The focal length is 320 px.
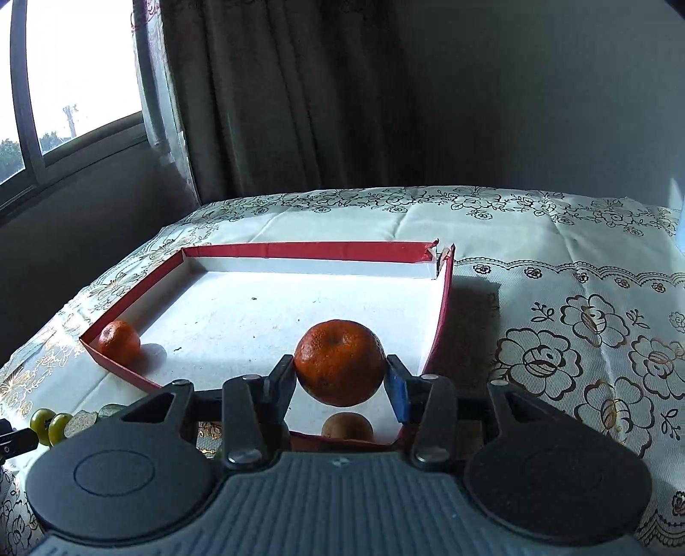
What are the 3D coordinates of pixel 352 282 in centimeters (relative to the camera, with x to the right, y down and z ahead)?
(1.2, -0.3, 29.5)

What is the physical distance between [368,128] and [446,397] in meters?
1.09

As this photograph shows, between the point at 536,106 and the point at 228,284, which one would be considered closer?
the point at 228,284

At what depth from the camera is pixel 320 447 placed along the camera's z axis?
0.14 m

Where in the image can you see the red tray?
(437,324)

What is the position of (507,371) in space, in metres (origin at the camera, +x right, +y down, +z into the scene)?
(0.111, 0.056, 0.184)

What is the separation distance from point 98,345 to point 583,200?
664 mm

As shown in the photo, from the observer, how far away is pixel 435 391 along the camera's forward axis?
8.3 centimetres

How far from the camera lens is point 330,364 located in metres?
0.12

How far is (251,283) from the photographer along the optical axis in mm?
327

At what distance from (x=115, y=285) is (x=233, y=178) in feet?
1.34

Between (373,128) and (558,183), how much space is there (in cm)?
65.4

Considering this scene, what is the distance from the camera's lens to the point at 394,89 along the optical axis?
1014mm

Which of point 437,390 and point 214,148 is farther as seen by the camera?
point 214,148

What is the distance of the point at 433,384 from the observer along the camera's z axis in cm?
8.8

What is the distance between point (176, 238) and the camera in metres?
0.53

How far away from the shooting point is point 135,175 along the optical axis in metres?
0.71

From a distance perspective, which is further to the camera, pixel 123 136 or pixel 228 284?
pixel 123 136
